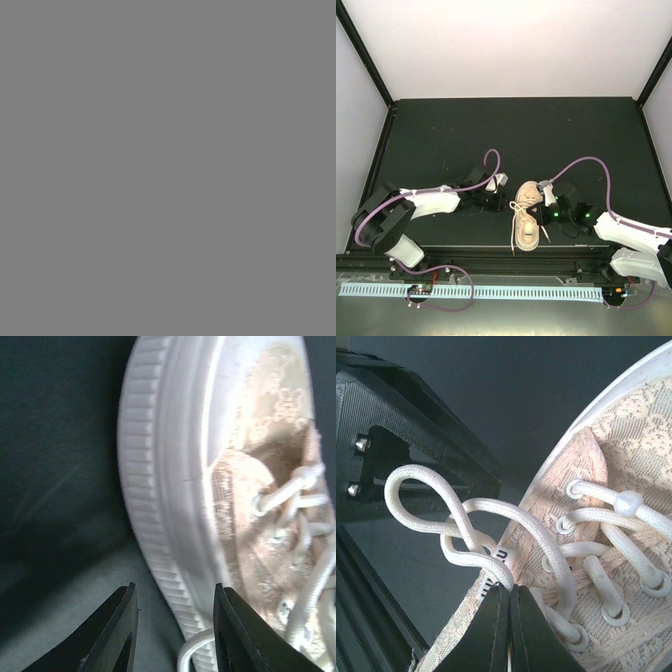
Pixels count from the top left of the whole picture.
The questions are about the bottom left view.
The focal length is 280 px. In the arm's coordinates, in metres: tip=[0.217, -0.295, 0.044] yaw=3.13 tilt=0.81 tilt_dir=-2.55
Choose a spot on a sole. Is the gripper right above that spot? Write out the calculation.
Sole: at (159, 476)
Going straight down, the gripper lands at: (122, 577)
Offset right in the picture ≈ -0.001 m
Offset up in the picture ≈ 0.044 m
Picture right, in the arm's axes = (cos(yaw), sin(yaw)) = (cos(3.13), sin(3.13)) = (-1.000, 0.012)
Picture up, in the arm's axes = (-sin(yaw), cos(yaw)) = (-0.012, -1.000)
Move = offset right × picture right + offset up × picture up = -0.001 × (-1.000, 0.012) + 0.044 × (-0.012, -1.000) = (0.000, -0.044) m
New position = tip + move = (0.217, -0.295) + (0.000, -0.044) = (0.217, -0.339) m
Distance to move = √(0.000² + (-0.044)²) = 0.044 m
Lined up (within 0.02 m)? 0.044 ≥ 0.02, so no
